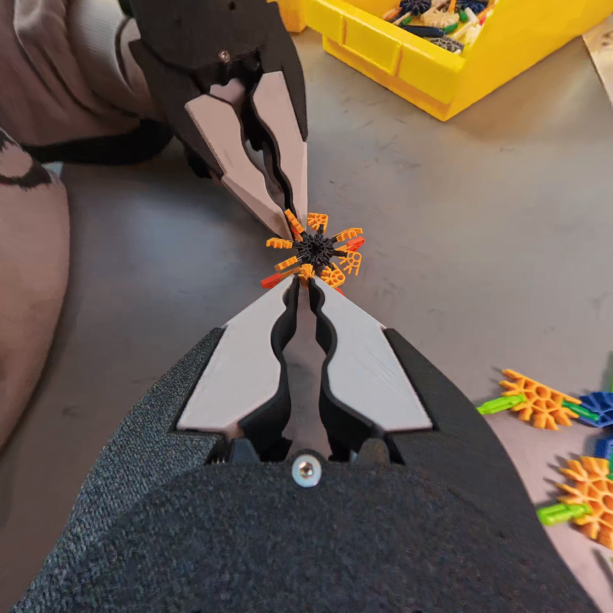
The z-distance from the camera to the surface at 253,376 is 77 millimeters.
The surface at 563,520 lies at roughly 126 millimeters from the camera.
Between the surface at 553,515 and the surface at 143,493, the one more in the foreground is the surface at 143,493.
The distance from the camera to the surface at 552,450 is 140 millimeters.
